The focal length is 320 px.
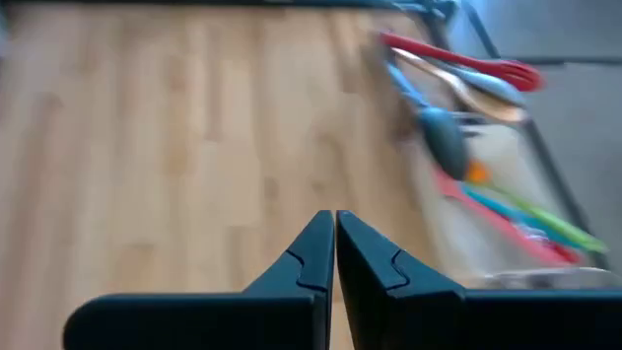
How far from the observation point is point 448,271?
1.345 feet

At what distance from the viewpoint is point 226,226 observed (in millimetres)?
413

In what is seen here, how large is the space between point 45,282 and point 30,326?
0.044 m

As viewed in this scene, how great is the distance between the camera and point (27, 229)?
0.375 metres

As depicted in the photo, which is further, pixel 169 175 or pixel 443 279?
pixel 169 175

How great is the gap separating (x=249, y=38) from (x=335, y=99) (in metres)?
0.186

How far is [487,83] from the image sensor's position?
1.411ft

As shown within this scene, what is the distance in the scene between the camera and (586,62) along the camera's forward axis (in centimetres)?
202.1

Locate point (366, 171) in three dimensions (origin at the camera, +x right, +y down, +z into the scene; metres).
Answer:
(0.082, -0.006, 0.478)

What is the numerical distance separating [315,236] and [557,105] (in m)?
2.272

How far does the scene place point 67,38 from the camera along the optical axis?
497 mm

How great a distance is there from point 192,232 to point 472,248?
37.7cm

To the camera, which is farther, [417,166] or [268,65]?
[268,65]

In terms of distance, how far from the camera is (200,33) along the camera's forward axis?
0.544 meters

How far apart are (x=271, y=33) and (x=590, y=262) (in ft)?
1.863

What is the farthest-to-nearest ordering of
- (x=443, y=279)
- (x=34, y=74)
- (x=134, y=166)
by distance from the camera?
1. (x=34, y=74)
2. (x=134, y=166)
3. (x=443, y=279)

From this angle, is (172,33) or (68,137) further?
(172,33)

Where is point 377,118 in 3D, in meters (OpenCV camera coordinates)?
(0.107, -0.091, 0.522)

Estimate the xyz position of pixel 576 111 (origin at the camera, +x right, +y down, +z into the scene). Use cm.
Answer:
(151.9, -36.1, 182.4)

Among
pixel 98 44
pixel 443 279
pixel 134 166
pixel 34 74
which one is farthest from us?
pixel 98 44

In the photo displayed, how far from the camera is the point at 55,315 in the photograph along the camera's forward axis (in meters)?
0.344

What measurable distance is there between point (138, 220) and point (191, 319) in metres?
0.419

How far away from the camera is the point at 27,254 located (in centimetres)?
36.4
